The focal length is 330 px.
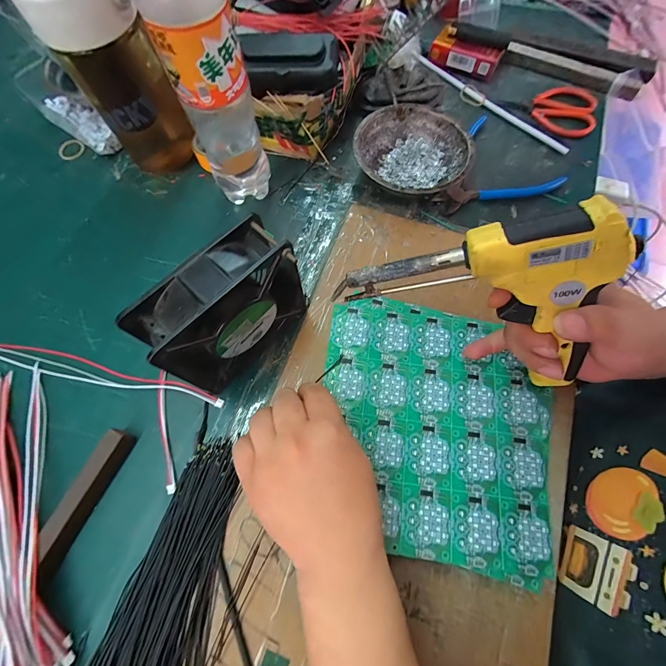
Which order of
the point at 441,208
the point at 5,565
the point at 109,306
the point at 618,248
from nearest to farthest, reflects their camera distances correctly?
the point at 618,248 → the point at 5,565 → the point at 109,306 → the point at 441,208

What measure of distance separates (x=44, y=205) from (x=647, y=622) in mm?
657

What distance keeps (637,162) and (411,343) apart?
0.51 m

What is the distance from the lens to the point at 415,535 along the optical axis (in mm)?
256

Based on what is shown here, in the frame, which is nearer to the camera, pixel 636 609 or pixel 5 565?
pixel 636 609

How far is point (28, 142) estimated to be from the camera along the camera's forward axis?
0.42 metres

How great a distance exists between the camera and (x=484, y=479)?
0.27 m

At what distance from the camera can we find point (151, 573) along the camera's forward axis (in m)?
0.25

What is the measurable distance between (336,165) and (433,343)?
0.25 metres

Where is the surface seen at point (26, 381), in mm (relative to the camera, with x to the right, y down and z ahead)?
(-291, 46, 316)

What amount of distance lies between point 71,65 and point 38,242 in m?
0.19

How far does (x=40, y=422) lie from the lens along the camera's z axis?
0.30 m

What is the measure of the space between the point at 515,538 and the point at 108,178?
0.56 m

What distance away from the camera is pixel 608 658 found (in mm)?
214

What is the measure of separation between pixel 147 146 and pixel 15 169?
0.605ft

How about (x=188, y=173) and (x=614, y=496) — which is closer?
(x=614, y=496)

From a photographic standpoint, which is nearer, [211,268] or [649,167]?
[211,268]

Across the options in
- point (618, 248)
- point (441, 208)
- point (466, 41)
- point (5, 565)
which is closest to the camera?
point (618, 248)

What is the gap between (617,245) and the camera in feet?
0.63

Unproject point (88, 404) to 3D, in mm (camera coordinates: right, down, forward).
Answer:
(-226, 66, 308)

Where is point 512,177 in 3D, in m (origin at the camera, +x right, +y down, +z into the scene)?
(0.214, -0.185, 0.398)

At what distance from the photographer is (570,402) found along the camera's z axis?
29.5 cm

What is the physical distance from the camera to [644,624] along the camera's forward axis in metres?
0.21
